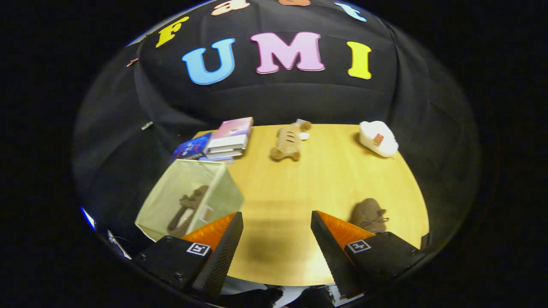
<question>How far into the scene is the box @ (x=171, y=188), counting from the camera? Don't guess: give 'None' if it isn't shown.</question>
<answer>Roughly 32.9 centimetres.</answer>
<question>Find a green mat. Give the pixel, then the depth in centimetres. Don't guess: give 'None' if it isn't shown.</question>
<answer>None</answer>
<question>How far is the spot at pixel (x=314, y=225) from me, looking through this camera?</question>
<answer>Roughly 12.7 centimetres.</answer>
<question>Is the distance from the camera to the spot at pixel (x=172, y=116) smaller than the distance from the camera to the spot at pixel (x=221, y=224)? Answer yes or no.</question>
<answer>No.</answer>
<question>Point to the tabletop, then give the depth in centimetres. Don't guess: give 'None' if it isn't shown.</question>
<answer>(x=278, y=193), 43.4 centimetres</answer>
